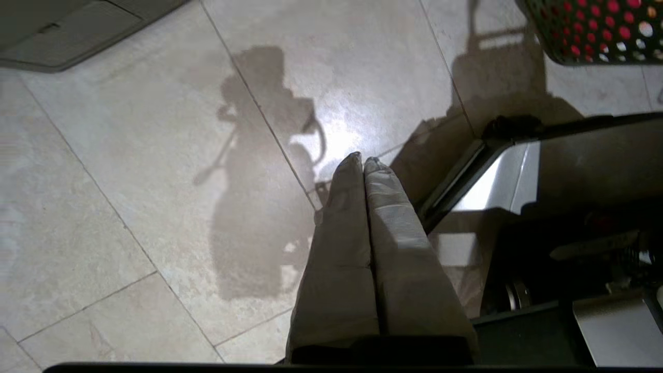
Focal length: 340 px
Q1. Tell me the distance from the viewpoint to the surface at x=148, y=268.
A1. 27.0in

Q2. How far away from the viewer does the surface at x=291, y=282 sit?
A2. 27.6in

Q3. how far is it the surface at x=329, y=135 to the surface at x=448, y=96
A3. 9.3in

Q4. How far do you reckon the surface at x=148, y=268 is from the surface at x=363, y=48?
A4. 23.9in

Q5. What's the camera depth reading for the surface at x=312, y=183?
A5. 25.8in

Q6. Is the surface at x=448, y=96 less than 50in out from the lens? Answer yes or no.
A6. yes

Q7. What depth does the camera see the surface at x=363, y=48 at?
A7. 23.6in

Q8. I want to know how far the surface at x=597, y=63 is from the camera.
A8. 20.3in

